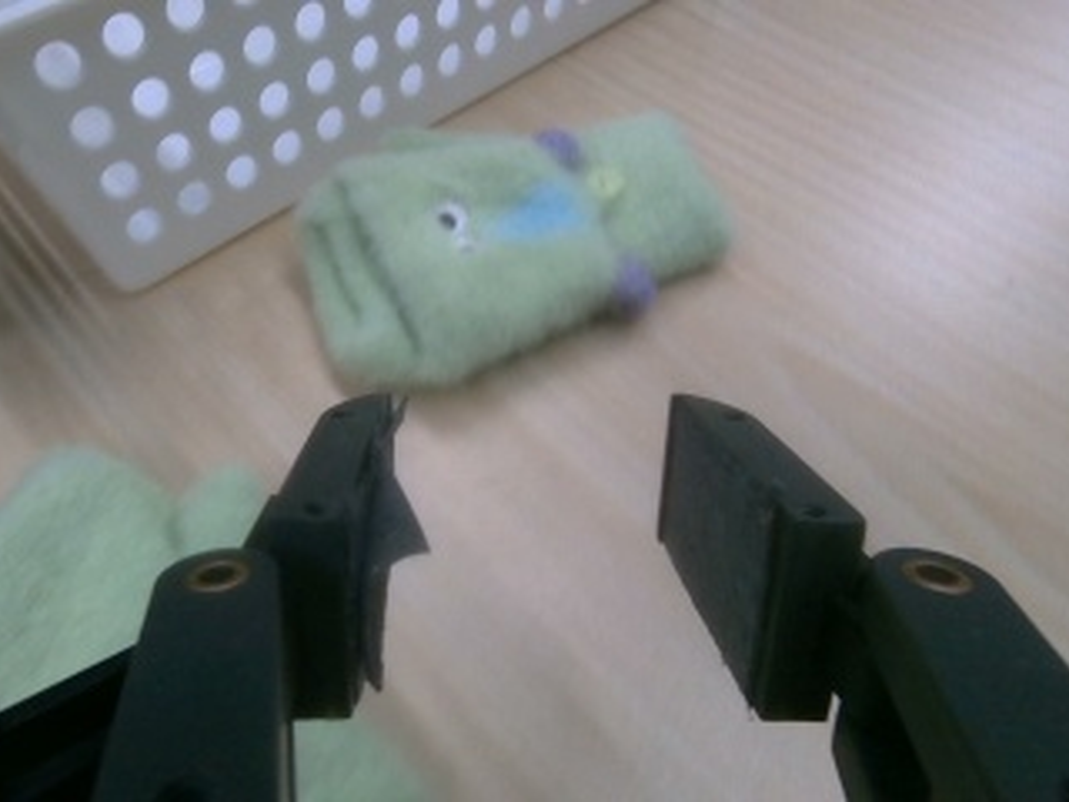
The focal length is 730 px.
(1) Which way should the camera pan to push the white perforated plastic basket at 172,108 out of the frame as quickly as possible: left or right?
Solution: right
(2) Which side should I shove the white perforated plastic basket at 172,108 from, right or left, so it slides out of the frame across the closer side edge?
Solution: right
